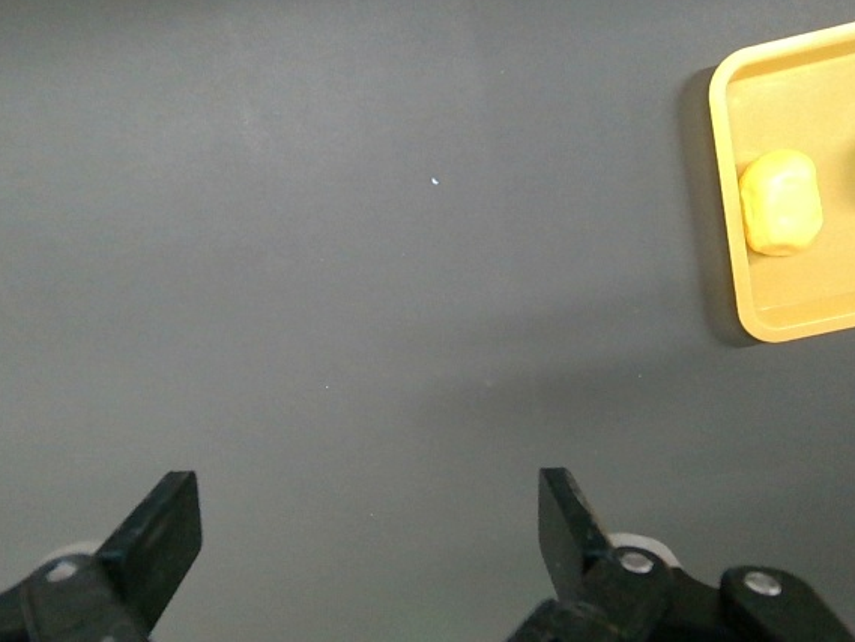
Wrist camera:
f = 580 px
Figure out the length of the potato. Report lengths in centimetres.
8.9 centimetres.
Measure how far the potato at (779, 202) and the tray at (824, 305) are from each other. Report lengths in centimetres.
13.2 centimetres.
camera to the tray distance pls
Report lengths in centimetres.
54.1 centimetres.
